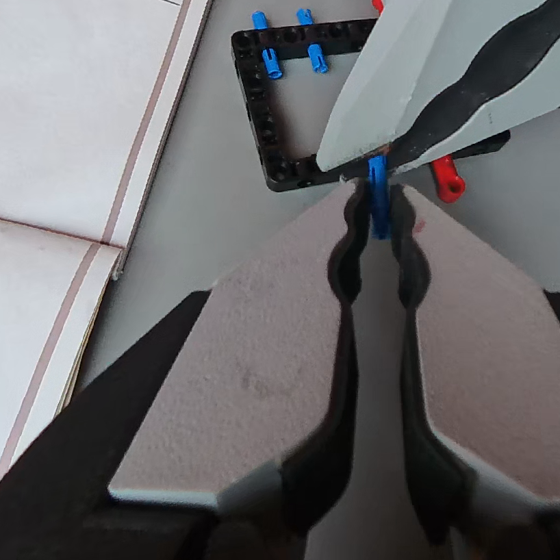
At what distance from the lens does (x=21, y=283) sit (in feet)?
0.51

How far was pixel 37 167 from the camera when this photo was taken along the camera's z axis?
0.554 ft

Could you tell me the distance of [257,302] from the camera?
0.315ft

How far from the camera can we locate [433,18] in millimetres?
114

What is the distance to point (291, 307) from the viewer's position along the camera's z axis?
0.09m

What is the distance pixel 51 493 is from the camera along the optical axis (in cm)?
7.3

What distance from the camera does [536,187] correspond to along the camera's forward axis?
0.19 meters

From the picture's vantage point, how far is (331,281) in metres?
0.10

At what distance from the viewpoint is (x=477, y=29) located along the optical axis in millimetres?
117
